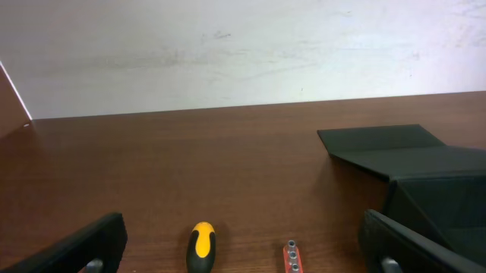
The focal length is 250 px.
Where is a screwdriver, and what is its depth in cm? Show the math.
Position in the image: (201, 249)
Endpoints: (187, 247), (215, 247)
Apparent size = 215 - 187 = 28 px
Actual size ≈ 2.7 cm
Distance = focal length × actual size / apparent size = 250 × 2.7 / 28 = 24.1 cm
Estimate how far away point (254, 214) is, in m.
0.317
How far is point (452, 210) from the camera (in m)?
0.257
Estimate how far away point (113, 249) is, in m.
0.087
